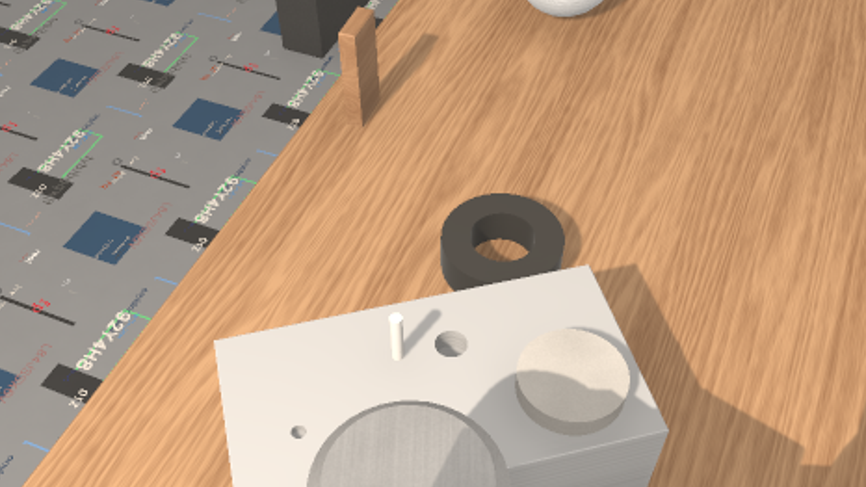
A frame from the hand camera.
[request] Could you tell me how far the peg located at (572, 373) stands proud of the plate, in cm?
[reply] 1 cm.
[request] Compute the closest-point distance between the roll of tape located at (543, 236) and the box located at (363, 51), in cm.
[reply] 10 cm.
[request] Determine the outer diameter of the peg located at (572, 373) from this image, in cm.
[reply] 4 cm.
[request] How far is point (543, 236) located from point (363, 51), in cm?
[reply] 15 cm.
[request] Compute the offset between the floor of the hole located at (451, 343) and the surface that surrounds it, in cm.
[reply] 1 cm.
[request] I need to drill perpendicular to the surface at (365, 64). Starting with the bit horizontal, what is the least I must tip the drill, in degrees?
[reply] 1°.
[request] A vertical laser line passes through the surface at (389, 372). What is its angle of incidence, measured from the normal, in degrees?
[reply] 0°.
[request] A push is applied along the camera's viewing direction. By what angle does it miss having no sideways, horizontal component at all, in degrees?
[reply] 43°.
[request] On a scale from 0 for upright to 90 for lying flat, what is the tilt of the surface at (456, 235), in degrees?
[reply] 90°.
